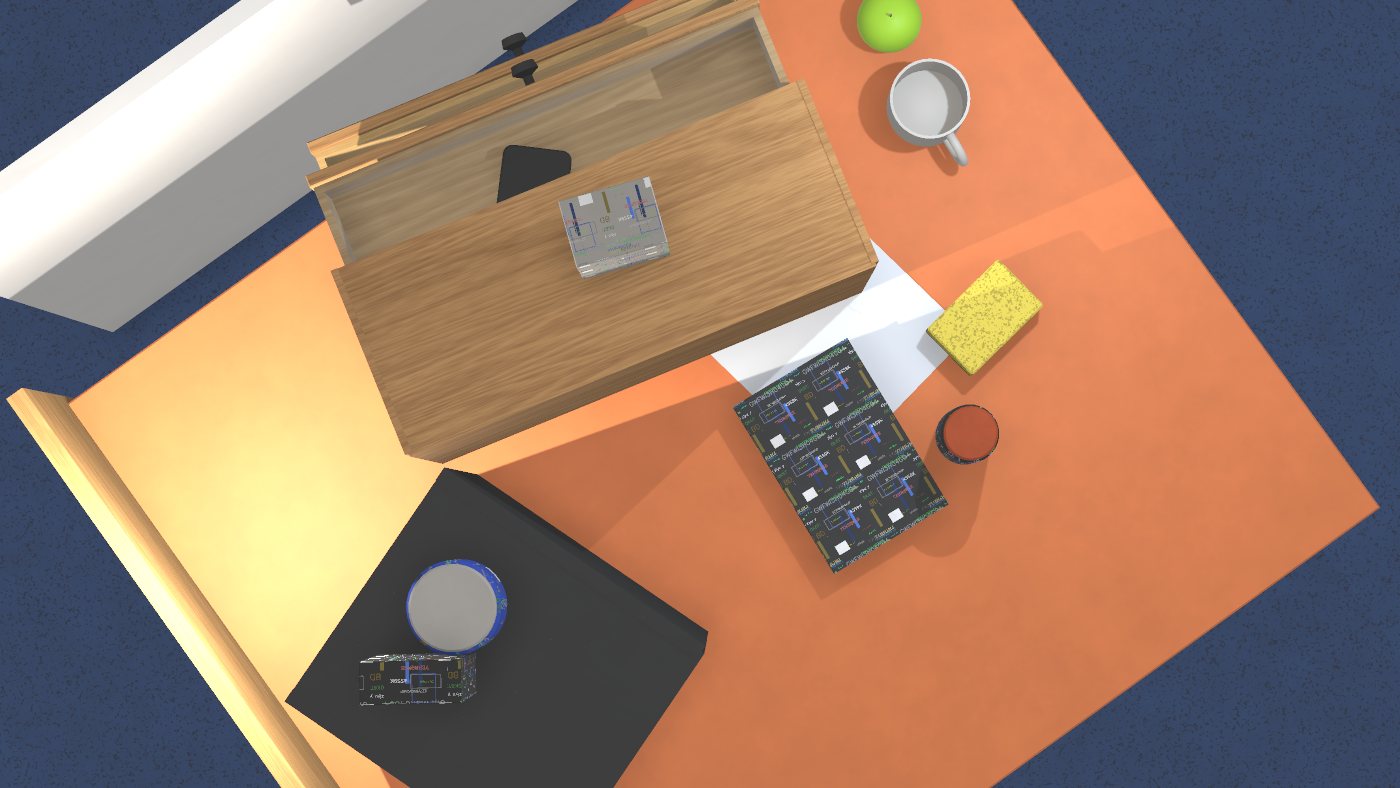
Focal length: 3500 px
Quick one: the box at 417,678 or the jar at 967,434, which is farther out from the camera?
The jar
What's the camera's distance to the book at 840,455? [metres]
3.79m
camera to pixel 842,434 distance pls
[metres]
3.79m
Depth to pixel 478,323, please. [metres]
3.43m
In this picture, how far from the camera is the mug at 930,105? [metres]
3.83m
